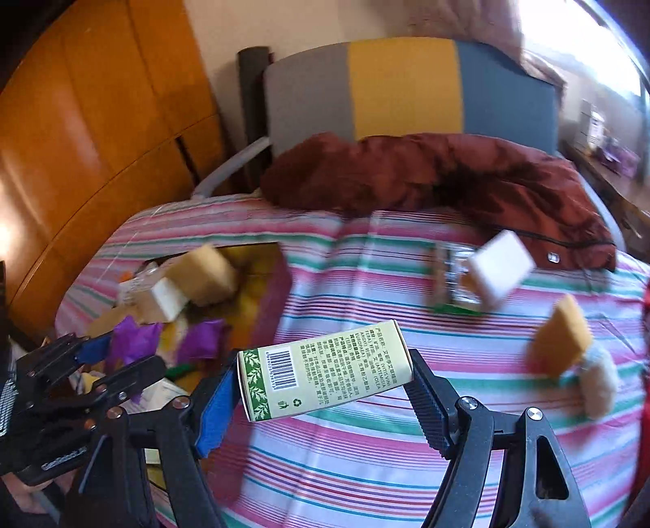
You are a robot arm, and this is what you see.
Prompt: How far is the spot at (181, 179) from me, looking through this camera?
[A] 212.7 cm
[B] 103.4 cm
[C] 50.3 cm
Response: [B]

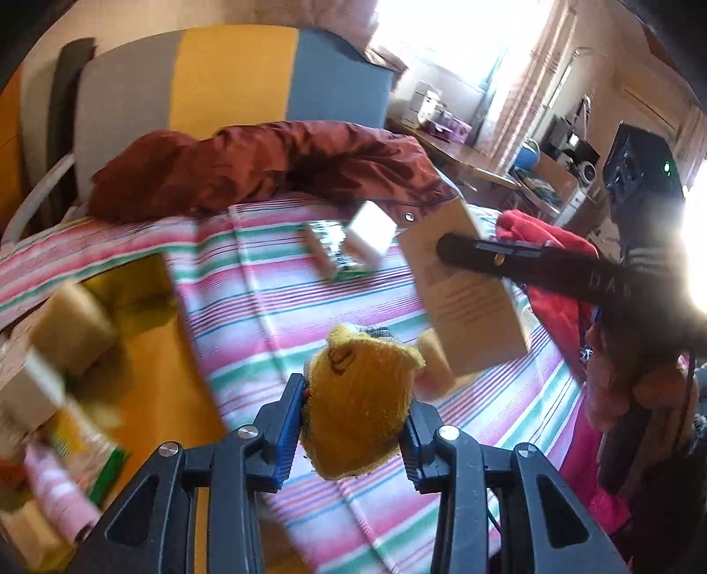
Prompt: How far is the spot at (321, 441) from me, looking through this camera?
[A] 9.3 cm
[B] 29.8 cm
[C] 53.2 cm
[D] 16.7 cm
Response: [A]

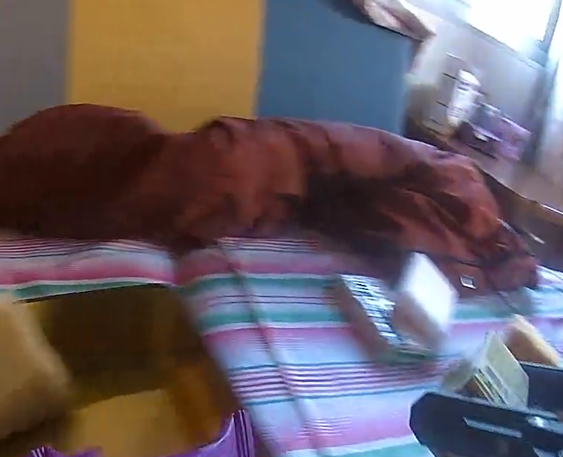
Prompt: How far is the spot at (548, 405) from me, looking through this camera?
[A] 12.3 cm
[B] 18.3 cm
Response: [B]

